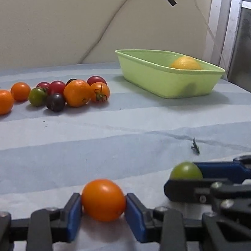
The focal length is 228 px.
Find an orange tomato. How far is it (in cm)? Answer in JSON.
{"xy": [103, 200], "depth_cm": 13.9}
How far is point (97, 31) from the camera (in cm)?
52.3
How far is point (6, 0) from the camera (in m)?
0.40
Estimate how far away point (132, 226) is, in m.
0.13
